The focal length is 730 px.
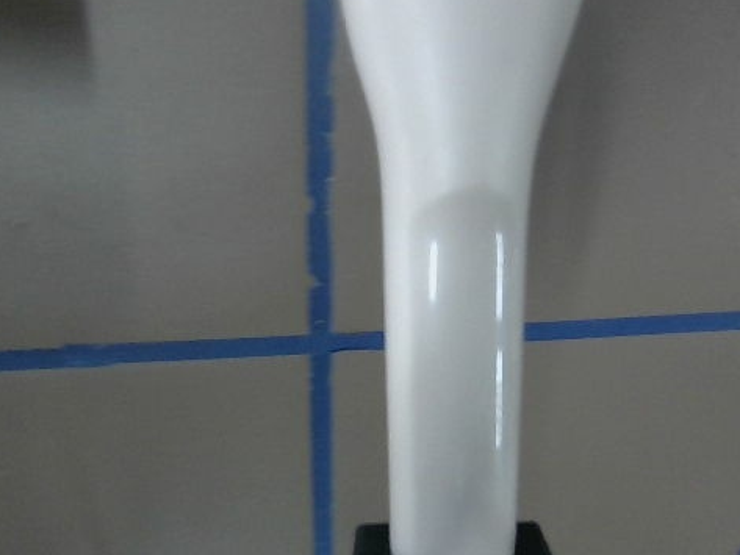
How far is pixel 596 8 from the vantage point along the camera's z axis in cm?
25.1

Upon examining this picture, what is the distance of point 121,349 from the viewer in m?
0.298

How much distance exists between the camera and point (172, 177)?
265 millimetres

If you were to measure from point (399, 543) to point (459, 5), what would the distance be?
8.9 cm

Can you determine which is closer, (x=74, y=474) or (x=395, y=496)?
(x=395, y=496)

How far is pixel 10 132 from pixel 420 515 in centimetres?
20.4

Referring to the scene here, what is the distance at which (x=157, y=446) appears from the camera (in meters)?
0.324

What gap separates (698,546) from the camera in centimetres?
40.0

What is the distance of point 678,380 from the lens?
338 mm

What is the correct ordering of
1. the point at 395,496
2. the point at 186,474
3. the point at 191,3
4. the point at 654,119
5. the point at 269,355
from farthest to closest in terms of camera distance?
the point at 186,474, the point at 269,355, the point at 654,119, the point at 191,3, the point at 395,496

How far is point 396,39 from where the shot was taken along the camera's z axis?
104 mm

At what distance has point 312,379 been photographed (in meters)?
0.315

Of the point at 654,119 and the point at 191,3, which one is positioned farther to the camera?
the point at 654,119

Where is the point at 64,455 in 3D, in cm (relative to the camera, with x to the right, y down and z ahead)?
(-13.4, 7.9, 32.1)

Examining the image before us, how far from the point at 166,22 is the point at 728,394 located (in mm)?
297

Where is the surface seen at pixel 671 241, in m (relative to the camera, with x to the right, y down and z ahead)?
(0.126, -0.015, 0.300)

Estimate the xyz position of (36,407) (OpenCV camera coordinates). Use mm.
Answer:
(-140, 55, 307)

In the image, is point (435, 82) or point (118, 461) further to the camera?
point (118, 461)

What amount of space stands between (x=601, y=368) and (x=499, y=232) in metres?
0.240

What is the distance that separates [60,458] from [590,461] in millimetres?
250

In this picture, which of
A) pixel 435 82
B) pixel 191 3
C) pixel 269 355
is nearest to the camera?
pixel 435 82

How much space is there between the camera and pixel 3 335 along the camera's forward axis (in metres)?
0.289

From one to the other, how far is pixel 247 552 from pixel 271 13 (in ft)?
0.844
